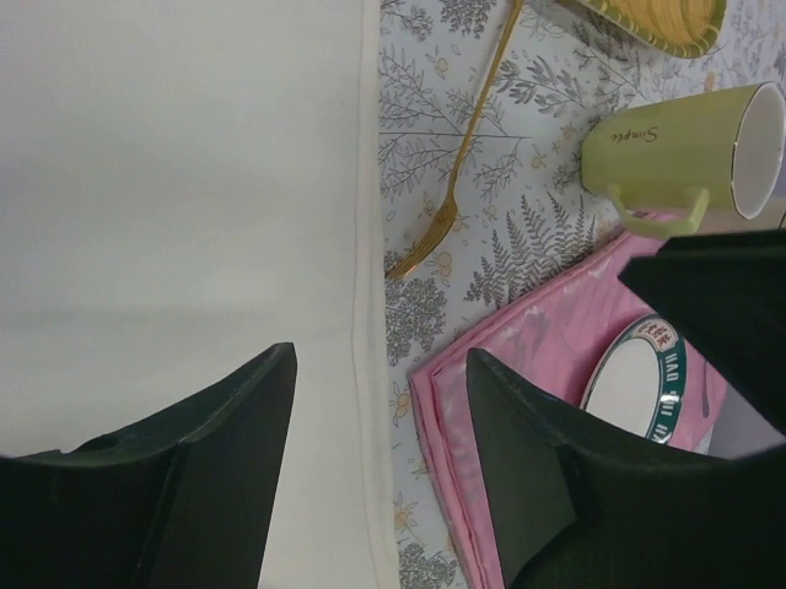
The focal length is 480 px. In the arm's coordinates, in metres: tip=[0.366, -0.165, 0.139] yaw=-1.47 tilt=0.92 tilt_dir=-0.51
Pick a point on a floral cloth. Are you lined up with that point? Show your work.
Floral cloth: pixel (522, 153)
Spot straight below the gripper: (241, 303)
Offset right in the image ≈ 0.205 m
Offset up in the image ≈ 0.088 m
Image right, in the arm's axes = (cos(yaw), sin(yaw)) = (cos(-1.47), sin(-1.47)) = (0.101, -0.995)
Image up, in the arm's axes = (-sin(yaw), cos(yaw)) = (0.995, 0.101)
Move = offset right · image right + offset up · image up = 0.205 · (0.101, -0.995) + 0.088 · (0.995, 0.101) = (0.108, -0.195) m
Target = tip + move = (0.366, -0.165) + (0.108, -0.195) = (0.474, -0.360) m
Distance to move = √(0.108² + (-0.195)²) = 0.223 m
Lined up (within 0.02 m)? 0.223 ≥ 0.02, so no
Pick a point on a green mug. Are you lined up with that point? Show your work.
Green mug: pixel (680, 153)
Spot straight below the gripper: (241, 303)
Offset right in the image ≈ 0.257 m
Offset up in the image ≈ 0.085 m
Image right, in the arm's axes = (cos(yaw), sin(yaw)) = (cos(-1.47), sin(-1.47)) = (0.101, -0.995)
Image up, in the arm's axes = (-sin(yaw), cos(yaw)) = (0.995, 0.101)
Move = offset right · image right + offset up · image up = 0.257 · (0.101, -0.995) + 0.085 · (0.995, 0.101) = (0.111, -0.247) m
Target = tip + move = (0.366, -0.165) + (0.111, -0.247) = (0.477, -0.412) m
Distance to move = √(0.111² + (-0.247)²) = 0.271 m
Lined up (within 0.02 m)? 0.271 ≥ 0.02, so no
